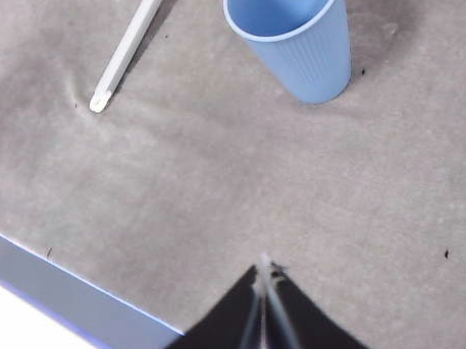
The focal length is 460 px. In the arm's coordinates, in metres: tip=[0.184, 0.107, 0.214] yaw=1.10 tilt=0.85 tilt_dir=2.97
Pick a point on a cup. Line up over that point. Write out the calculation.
Cup: pixel (282, 0)
Where the gripper would land: (358, 348)
Offset right in the picture ≈ -0.031 m
Offset up in the picture ≈ 0.251 m
Picture right, in the arm's axes = (cos(yaw), sin(yaw)) = (cos(1.10), sin(1.10)) = (0.454, 0.891)
Picture up, in the arm's axes = (-sin(yaw), cos(yaw)) = (-0.891, 0.454)
Move = offset right · picture right + offset up · picture up = -0.031 · (0.454, 0.891) + 0.251 · (-0.891, 0.454) = (-0.238, 0.086) m
Goal = tip + move = (0.184, 0.107) + (-0.238, 0.086) = (-0.054, 0.193) m
Distance to move = √((-0.238)² + 0.086²) = 0.253 m
Lined up before the move (within 0.02 m)? 0.253 ≥ 0.02, so no
